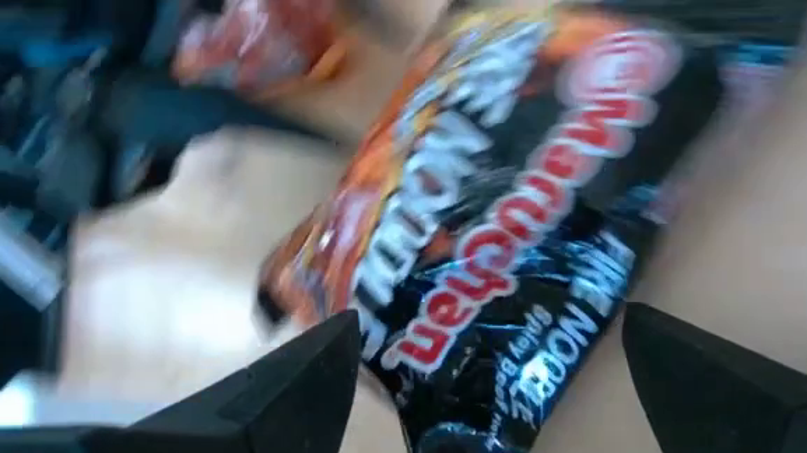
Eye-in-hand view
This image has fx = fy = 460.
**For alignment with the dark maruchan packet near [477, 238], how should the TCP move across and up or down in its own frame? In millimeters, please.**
Go 3 mm left and 21 mm up.

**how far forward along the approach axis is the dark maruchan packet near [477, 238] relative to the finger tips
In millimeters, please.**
8 mm along the approach axis.

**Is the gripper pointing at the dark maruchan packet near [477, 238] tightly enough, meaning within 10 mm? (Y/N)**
N

